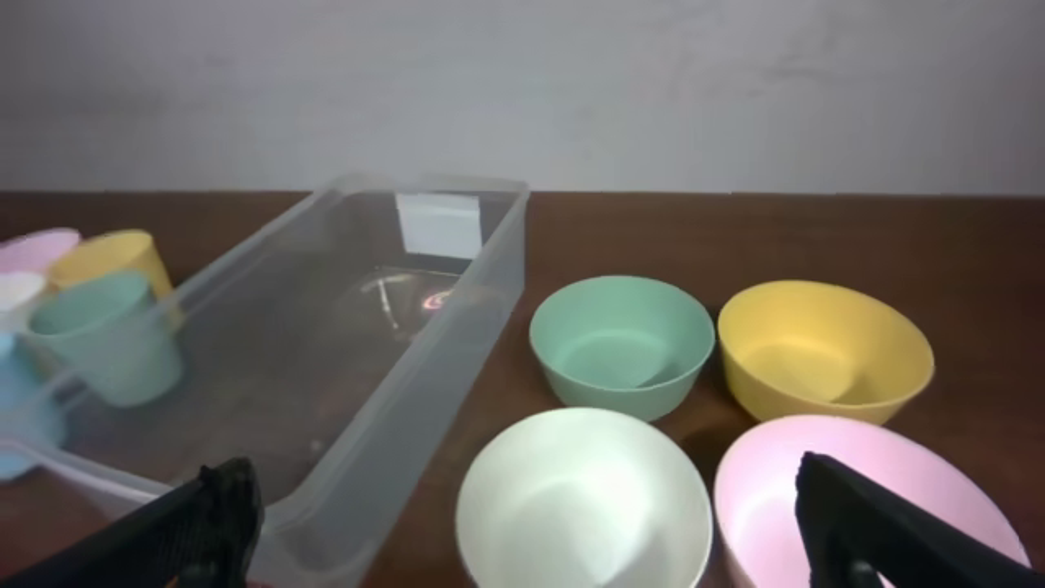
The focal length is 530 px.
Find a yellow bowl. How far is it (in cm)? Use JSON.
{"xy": [825, 353], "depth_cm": 37.5}
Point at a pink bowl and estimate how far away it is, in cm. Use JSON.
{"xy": [869, 448], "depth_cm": 27.0}
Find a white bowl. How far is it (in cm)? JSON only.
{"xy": [585, 505], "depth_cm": 29.8}
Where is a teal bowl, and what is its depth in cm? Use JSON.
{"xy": [622, 332], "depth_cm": 41.3}
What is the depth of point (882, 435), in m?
0.266
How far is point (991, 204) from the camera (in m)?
0.532
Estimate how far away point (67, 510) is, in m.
0.333
